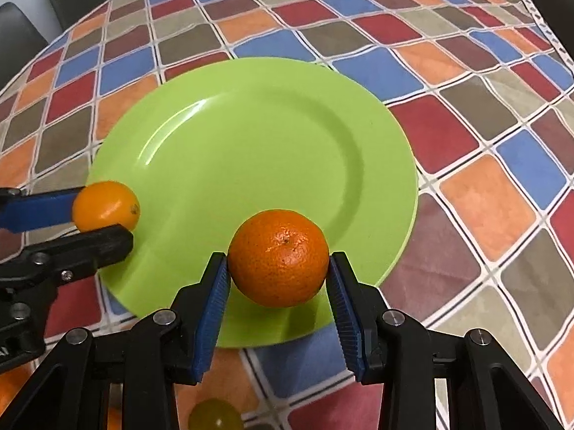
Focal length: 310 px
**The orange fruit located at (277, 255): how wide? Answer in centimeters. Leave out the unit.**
3.9

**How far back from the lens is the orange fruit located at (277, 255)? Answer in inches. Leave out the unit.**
4.2

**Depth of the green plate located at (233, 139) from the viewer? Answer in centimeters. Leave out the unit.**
21.6

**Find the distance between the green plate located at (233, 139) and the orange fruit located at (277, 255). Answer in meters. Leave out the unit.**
0.127

